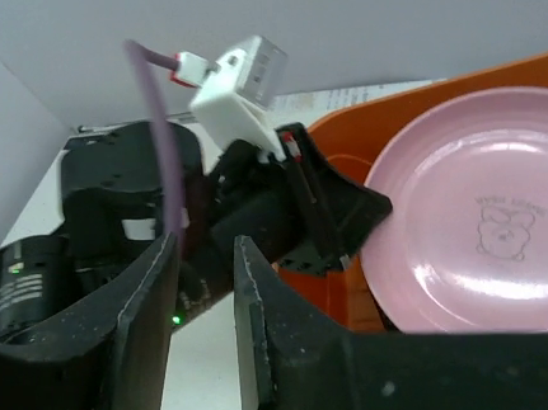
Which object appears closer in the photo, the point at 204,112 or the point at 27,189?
the point at 204,112

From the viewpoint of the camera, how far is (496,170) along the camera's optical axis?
0.377 m

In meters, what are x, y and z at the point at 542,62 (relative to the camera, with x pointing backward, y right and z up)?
(-0.420, 0.217, 0.116)

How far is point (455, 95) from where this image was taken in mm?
447

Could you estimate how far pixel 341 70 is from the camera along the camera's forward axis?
0.744m

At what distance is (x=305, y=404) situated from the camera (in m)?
0.053

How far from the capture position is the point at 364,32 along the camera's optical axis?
67.6cm

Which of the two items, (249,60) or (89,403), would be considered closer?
(89,403)

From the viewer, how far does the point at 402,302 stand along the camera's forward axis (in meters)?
0.368

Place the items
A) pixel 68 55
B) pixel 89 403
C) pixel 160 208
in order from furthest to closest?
pixel 68 55 > pixel 160 208 > pixel 89 403

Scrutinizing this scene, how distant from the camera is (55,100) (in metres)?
0.990

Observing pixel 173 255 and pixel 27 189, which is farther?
pixel 27 189

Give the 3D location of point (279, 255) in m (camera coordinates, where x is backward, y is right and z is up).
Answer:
(-0.314, 0.003, -0.032)

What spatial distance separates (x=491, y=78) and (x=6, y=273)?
1.308ft

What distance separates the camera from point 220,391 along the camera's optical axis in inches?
21.38

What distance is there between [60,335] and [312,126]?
0.421 metres

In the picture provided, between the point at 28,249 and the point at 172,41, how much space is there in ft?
1.915

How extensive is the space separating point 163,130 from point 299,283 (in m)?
0.221

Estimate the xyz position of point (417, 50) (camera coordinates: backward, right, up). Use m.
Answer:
(-0.679, 0.191, 0.208)

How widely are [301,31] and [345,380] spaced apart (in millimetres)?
710

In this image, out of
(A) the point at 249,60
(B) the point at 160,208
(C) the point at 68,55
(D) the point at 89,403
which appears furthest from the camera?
(C) the point at 68,55

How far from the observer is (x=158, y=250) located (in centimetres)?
12.8

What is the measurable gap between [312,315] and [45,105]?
3.516ft
